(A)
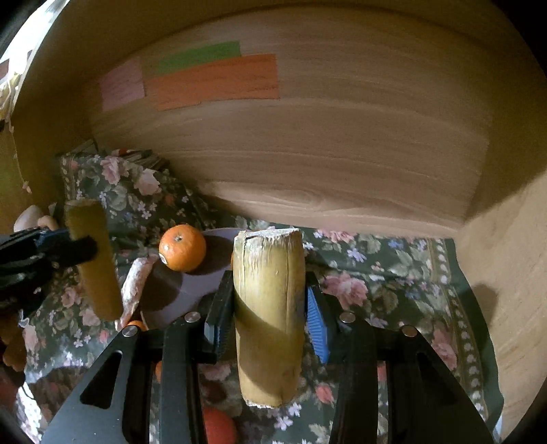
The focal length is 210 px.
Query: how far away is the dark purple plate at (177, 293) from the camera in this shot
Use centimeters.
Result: 23.9 centimeters
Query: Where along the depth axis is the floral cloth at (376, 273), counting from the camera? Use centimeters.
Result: 24.4 centimeters
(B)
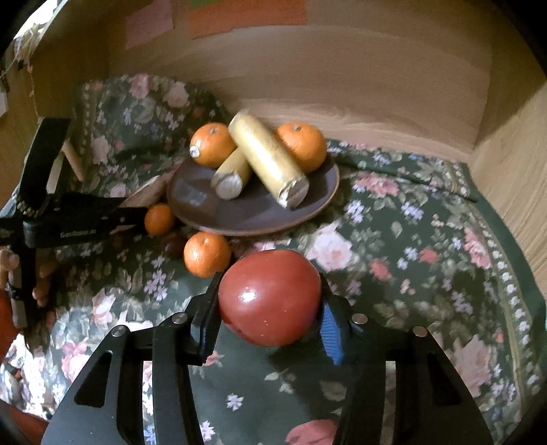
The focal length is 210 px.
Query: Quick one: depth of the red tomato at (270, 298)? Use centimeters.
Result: 8.0 centimeters
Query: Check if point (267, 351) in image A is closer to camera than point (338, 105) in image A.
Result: yes
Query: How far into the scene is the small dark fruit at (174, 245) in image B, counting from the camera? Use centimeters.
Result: 16.9 centimeters
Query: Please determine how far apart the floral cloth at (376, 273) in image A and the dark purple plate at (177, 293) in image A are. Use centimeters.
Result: 25.4 centimeters
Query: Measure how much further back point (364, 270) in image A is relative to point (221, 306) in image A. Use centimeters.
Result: 16.5 centimeters
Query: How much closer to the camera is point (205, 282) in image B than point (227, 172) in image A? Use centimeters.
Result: 16.7 centimeters
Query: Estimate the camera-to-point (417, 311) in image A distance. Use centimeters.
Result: 19.3 centimeters
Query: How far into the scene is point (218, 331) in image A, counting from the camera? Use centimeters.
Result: 7.2 centimeters
